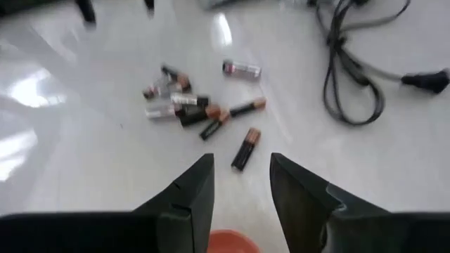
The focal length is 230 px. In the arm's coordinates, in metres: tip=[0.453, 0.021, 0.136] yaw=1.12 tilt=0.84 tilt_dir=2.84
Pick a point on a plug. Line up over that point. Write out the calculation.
Plug: pixel (433, 81)
Spot straight below the gripper: (257, 206)
Offset right in the image ~ 0.188 m
Offset up in the image ~ 0.113 m
Image right, in the arm's axes = (cos(yaw), sin(yaw)) = (cos(1.12), sin(1.12)) = (0.436, 0.900)
Image up, in the arm's axes = (-sin(yaw), cos(yaw)) = (-0.900, 0.436)
Move = offset right * image right + offset up * image up = 0.188 * (0.436, 0.900) + 0.113 * (-0.900, 0.436) = (-0.020, 0.218) m
New position = tip + move = (0.453, 0.021) + (-0.020, 0.218) = (0.433, 0.239) m
Length of the move = sqrt((-0.020)**2 + 0.218**2) = 0.219 m
Lined up already (within 0.02 m)? 0.219 >= 0.02, so no
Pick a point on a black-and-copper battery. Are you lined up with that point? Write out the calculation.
Black-and-copper battery: pixel (254, 134)
Spot straight below the gripper: (257, 206)
Offset right in the image ~ 0.002 m
Offset up in the image ~ 0.073 m
Image right, in the arm's axes = (cos(yaw), sin(yaw)) = (cos(1.12), sin(1.12)) = (0.436, 0.900)
Image up, in the arm's axes = (-sin(yaw), cos(yaw)) = (-0.900, 0.436)
Move = offset right * image right + offset up * image up = 0.002 * (0.436, 0.900) + 0.073 * (-0.900, 0.436) = (-0.065, 0.034) m
New position = tip + move = (0.453, 0.021) + (-0.065, 0.034) = (0.388, 0.055) m
Length of the move = sqrt((-0.065)**2 + 0.034**2) = 0.073 m
Lined up (within 0.02 m)? 0.073 >= 0.02, so no
